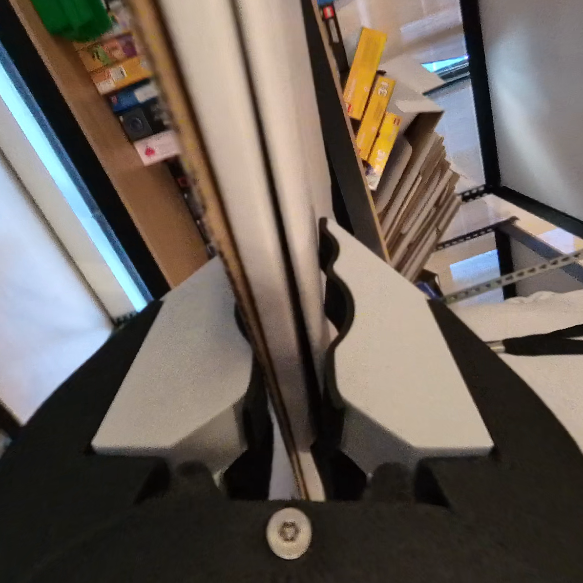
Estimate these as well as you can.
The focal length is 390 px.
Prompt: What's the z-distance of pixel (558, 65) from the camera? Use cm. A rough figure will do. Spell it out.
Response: Ninety-five centimetres.

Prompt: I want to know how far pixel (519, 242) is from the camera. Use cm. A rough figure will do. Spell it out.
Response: One hundred fifty-two centimetres.

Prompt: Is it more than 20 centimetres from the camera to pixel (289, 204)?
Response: Nope.

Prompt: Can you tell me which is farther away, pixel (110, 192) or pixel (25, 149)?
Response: Pixel (25, 149).

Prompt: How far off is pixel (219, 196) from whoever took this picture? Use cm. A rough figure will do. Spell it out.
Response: Seven centimetres.

